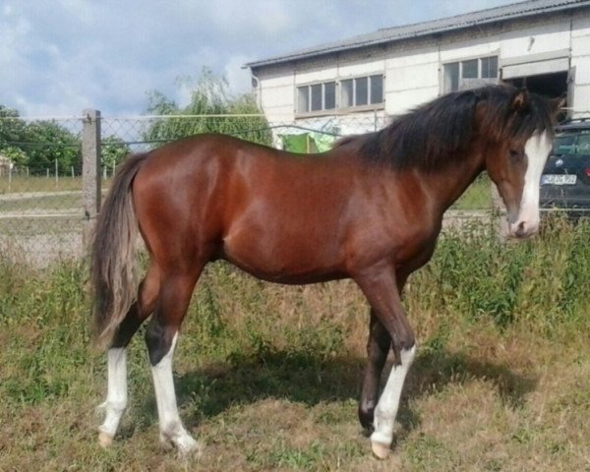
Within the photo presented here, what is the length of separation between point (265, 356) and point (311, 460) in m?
1.67

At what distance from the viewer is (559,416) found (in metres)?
4.41

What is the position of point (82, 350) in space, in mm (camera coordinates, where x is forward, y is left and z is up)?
(5258, 1571, -845)

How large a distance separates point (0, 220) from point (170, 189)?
14.4 feet

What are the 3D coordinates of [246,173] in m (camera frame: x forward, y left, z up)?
(4.12, 0.28, 0.36)

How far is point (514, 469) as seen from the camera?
3766 mm

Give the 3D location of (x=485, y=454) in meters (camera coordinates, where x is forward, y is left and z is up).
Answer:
(3.97, -1.06, -1.22)

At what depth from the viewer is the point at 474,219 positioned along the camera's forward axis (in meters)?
6.64

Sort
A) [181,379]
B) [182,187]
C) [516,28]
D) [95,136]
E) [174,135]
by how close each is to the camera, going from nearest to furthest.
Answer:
1. [182,187]
2. [181,379]
3. [95,136]
4. [174,135]
5. [516,28]

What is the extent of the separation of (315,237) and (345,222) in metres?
0.19

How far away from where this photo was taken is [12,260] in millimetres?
6180

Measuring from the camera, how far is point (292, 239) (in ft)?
13.3

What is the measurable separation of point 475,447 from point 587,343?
2.11m

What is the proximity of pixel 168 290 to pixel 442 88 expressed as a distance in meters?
19.6

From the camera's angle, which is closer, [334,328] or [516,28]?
[334,328]

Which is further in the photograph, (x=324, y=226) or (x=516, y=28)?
(x=516, y=28)

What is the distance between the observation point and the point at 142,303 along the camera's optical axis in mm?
4301

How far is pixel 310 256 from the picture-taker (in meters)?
4.05

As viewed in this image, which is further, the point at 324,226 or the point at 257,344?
the point at 257,344

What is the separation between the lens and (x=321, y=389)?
5086mm

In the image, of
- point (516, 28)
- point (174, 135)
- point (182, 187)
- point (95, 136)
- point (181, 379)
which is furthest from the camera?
point (516, 28)

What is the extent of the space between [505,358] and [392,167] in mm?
2217

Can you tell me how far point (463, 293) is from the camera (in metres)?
6.11
